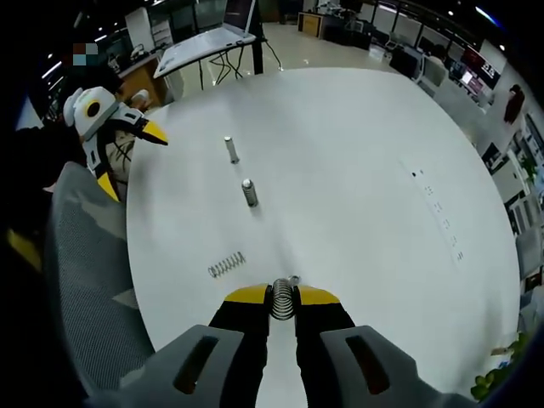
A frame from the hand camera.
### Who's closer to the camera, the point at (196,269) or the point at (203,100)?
Going with the point at (196,269).

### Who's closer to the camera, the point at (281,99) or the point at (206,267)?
Going with the point at (206,267).

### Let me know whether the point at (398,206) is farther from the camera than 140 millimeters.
Yep

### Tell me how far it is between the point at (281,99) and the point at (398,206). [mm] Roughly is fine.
I get 357 millimeters.

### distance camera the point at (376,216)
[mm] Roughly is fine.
I'd say 265 millimeters.

